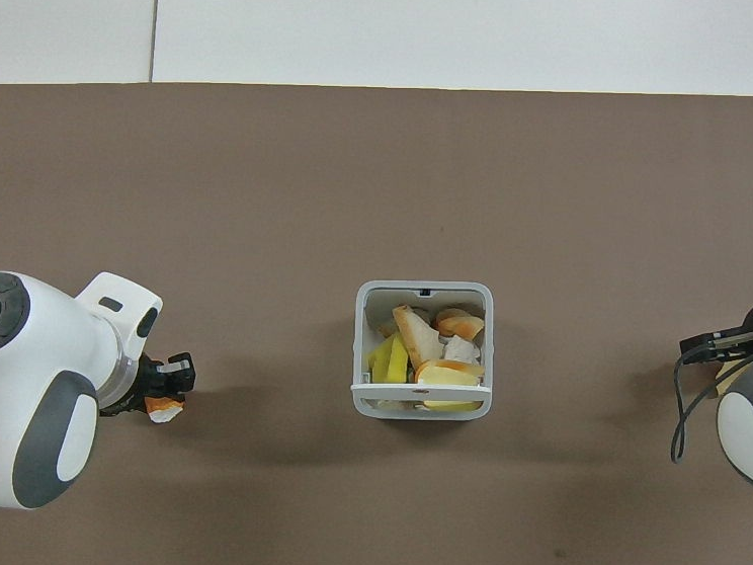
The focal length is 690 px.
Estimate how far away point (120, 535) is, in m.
0.839
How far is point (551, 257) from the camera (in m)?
0.899
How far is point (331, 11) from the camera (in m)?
0.950
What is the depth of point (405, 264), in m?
0.895
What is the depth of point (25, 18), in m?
0.943
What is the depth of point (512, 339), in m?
0.887
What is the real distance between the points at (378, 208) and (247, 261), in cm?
18.2
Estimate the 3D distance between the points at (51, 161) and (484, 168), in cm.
57.3
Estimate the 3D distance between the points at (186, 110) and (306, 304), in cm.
31.1
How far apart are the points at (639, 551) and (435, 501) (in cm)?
25.8
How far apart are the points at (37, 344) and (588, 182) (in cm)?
67.7
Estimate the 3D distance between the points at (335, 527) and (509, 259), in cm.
40.2
